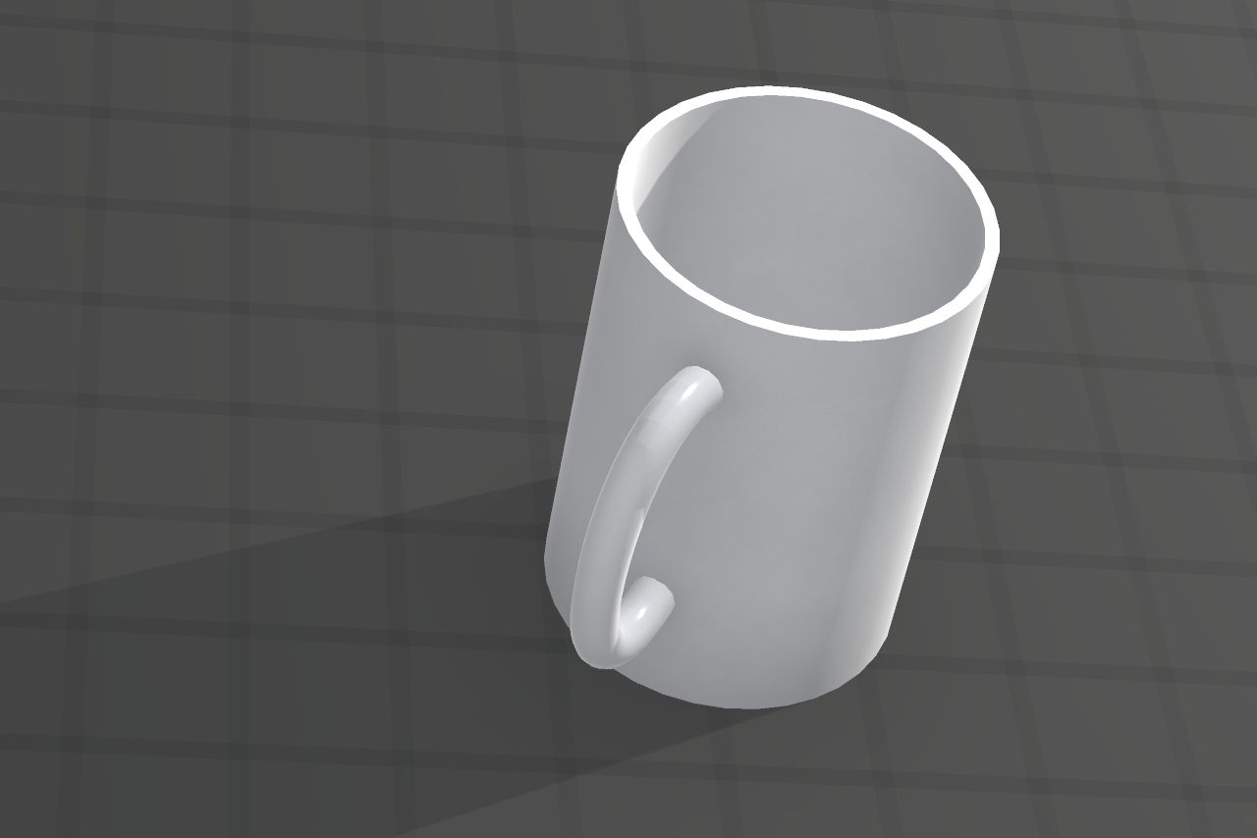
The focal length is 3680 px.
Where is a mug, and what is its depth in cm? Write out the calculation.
Location: (760, 401)
Edge pixels: (667, 695), (842, 96)
Apparent size = √((842 - 667)² + (695 - 96)²) = 624 px
Physical size ≈ 13.2 cm
Depth = focal length × physical size / apparent size = 3680 × 13.2 / 624 = 77.8 cm
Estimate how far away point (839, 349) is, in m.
0.710
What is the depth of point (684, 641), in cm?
76.8
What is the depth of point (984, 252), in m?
0.734
